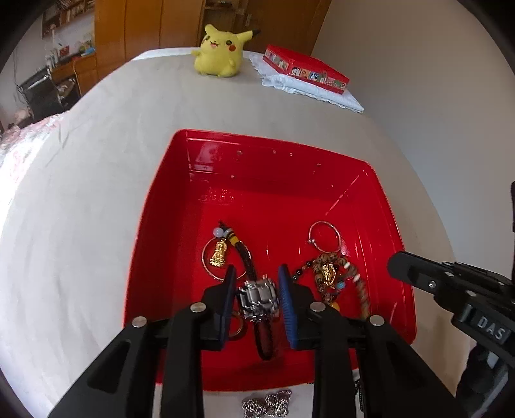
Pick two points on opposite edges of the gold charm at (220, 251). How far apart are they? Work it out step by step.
True span ≈ 2.8 cm
Edges: (215, 266), (225, 240)
Span in the image = √((225 - 215)² + (266 - 240)²) = 28 px
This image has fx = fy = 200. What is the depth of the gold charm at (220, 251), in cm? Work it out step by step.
Distance = focal length × true span / span in the image = 200 × 2.8 / 28 = 20.0 cm
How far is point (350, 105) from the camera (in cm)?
50.9
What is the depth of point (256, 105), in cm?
37.1
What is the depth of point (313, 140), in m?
0.344
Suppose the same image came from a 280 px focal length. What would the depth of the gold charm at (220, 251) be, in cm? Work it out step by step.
Distance = focal length × true span / span in the image = 280 × 2.8 / 28 = 28.0 cm
